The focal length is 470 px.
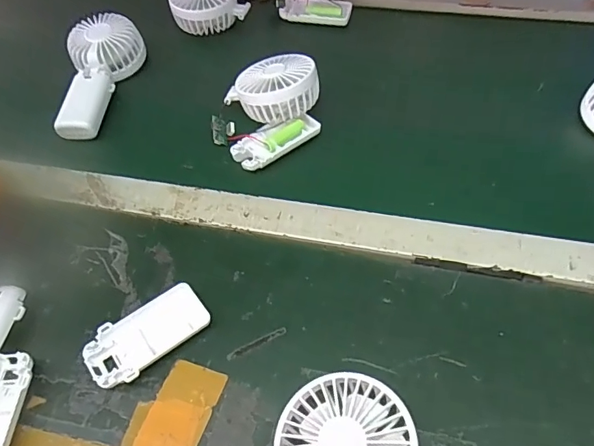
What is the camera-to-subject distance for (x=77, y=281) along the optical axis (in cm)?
41.4

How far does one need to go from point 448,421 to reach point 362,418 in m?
0.083

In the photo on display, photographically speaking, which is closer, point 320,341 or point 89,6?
point 320,341

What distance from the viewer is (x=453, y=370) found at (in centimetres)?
35.8

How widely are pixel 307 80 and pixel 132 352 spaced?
30.8cm

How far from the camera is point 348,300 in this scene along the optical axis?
39.4 cm

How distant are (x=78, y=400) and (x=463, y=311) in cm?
31.2

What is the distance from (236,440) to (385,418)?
0.113m

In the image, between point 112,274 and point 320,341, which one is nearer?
point 320,341

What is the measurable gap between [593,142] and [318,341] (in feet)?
1.162

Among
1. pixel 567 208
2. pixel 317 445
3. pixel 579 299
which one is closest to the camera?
pixel 317 445

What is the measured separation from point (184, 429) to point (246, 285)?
0.123 meters

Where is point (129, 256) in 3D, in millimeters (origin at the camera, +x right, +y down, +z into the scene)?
(-154, 31, 429)

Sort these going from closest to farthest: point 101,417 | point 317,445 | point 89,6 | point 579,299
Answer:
point 317,445, point 101,417, point 579,299, point 89,6

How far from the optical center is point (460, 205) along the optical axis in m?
0.526

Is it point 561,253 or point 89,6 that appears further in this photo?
point 89,6

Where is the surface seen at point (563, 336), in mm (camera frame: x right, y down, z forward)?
(211, 90, 370)

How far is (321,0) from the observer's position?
2.071ft

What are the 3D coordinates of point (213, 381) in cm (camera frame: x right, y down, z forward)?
(-6.4, 12.2, 35.8)

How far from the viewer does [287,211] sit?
0.441 m

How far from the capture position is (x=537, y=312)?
1.252 feet

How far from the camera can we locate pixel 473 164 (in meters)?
0.529

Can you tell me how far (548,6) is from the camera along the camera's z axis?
60.4 cm
